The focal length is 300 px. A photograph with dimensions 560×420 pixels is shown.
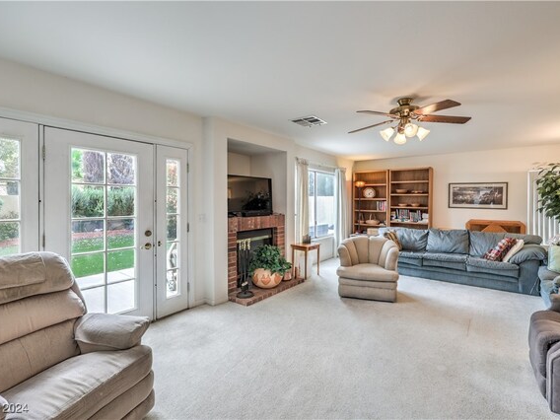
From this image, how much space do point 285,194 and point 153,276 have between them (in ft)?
7.93

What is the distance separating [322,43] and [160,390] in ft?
8.67

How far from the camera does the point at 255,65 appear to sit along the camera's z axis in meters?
2.33

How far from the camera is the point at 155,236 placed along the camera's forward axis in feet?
11.0

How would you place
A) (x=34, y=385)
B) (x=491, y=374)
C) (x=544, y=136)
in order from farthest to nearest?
(x=544, y=136)
(x=491, y=374)
(x=34, y=385)

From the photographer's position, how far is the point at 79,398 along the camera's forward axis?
1.42 m

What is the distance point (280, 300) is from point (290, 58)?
116 inches

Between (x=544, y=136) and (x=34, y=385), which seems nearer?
(x=34, y=385)

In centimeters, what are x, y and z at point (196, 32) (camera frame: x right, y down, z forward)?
(-52, -112, 188)

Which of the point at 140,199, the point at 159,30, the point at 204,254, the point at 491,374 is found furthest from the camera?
the point at 204,254

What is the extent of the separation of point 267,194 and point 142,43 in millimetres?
3041

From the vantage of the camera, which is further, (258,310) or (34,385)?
(258,310)

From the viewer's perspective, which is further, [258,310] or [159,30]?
[258,310]

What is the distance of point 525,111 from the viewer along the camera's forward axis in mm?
3357

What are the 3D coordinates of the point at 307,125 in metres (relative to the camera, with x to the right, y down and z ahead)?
(0.38, -1.17, 4.13)

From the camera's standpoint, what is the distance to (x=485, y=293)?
4.25 metres

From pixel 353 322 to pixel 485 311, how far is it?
68.2 inches

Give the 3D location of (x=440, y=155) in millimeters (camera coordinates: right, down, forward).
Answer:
(3526, -1202, 6437)

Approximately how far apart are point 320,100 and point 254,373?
2.61m

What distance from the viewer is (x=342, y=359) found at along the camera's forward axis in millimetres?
2482

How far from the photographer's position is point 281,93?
2.92 meters

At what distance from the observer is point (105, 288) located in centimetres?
299

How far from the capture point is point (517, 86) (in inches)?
103
